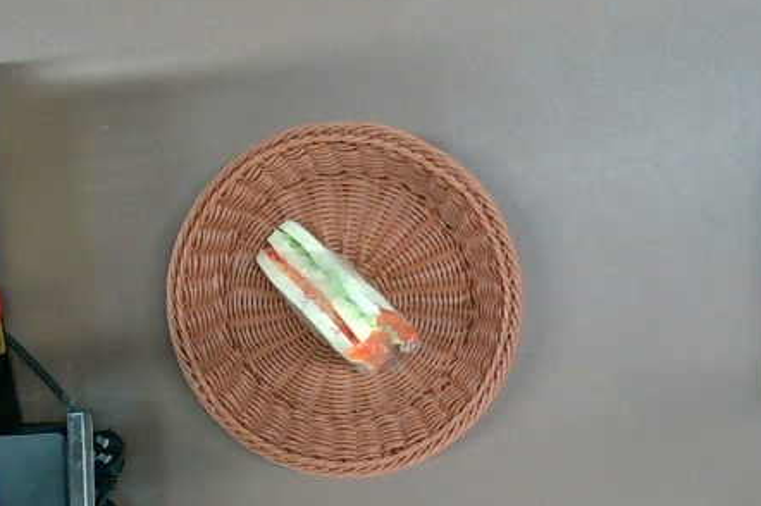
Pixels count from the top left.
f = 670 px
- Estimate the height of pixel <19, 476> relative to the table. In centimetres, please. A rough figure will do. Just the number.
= 6
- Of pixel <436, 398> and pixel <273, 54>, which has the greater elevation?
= pixel <436, 398>
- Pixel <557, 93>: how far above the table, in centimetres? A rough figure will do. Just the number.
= 0
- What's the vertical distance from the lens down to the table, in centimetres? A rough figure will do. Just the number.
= 60
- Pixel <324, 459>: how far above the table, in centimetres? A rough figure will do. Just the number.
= 5
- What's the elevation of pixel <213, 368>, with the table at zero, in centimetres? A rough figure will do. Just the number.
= 4
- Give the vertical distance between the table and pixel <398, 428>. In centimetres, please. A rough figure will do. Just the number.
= 3
